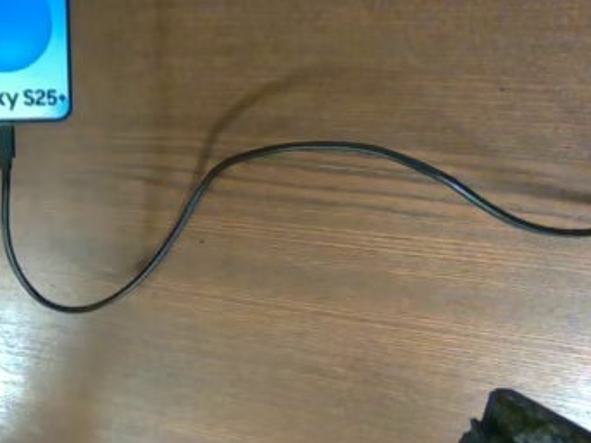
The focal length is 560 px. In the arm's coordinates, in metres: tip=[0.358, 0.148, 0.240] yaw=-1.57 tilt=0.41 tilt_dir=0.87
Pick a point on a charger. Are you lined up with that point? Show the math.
Charger: pixel (395, 157)
Spot straight below the gripper: (354, 201)
Error right in the image ≈ 0.021 m
Error up in the image ≈ 0.026 m
Image right, in the arm's axes = (cos(yaw), sin(yaw)) = (cos(-1.57), sin(-1.57)) = (0.001, -1.000)
Image up, in the arm's axes = (-sin(yaw), cos(yaw)) = (1.000, 0.001)
Move = error right * image right + error up * image up = 0.021 * (0.001, -1.000) + 0.026 * (1.000, 0.001) = (0.026, -0.021) m
New position = tip + move = (0.358, 0.148) + (0.026, -0.021) = (0.384, 0.127) m
Length of the move = sqrt(0.026^2 + (-0.021)^2) = 0.033 m
Lined up (within 0.02 m)? 0.033 >= 0.02, so no
